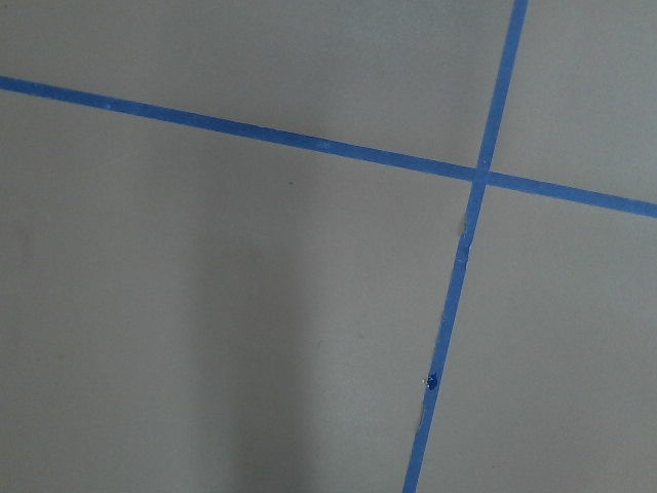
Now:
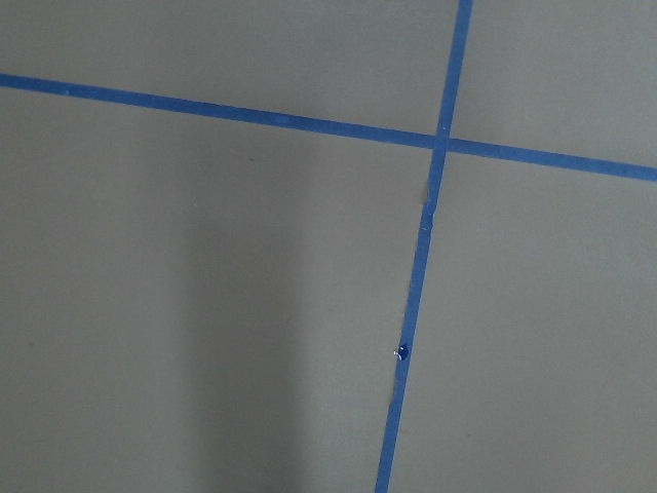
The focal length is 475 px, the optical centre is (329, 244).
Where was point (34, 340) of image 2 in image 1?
[64, 352]
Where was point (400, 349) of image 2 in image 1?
[430, 379]
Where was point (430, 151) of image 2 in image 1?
[469, 183]
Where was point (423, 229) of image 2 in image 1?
[458, 261]
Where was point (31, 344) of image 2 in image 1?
[61, 355]
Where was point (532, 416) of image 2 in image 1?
[557, 451]
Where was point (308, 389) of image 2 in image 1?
[335, 414]
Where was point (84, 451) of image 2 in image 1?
[109, 463]
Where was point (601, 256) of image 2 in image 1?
[634, 296]
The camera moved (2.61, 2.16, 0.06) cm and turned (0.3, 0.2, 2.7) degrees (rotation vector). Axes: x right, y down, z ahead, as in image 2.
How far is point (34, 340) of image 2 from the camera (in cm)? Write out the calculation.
Match in image 1: (64, 352)
Lens distortion: small
Corrected for the turn = (64, 352) rotated by (-0.3, -0.2, -2.7) degrees = (67, 367)
Parallax in x = 67 - 34 = 33 px
Pixels from centre = 67 - 329 = -262 px
Depth = (focal length * move right - pixels from centre * move ahead) / parallax = (475 * 2.61 - (-262) * 0.06) / 33 = (1239.75 - (-15.72)) / 33 = 1255.47 / 33 = 38.0 cm
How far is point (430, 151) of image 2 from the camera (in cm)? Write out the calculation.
Match in image 1: (469, 183)
Lens distortion: small
Corrected for the turn = (469, 183) rotated by (-0.3, -0.2, -2.7) degrees = (464, 179)
Parallax in x = 464 - 430 = 34 px
Pixels from centre = 464 - 329 = 135 px
Depth = (focal length * move right - pixels from centre * move ahead) / parallax = (475 * 2.61 - 135 * 0.06) / 34 = (1239.75 - 8.1) / 34 = 1231.65 / 34 = 36.2 cm
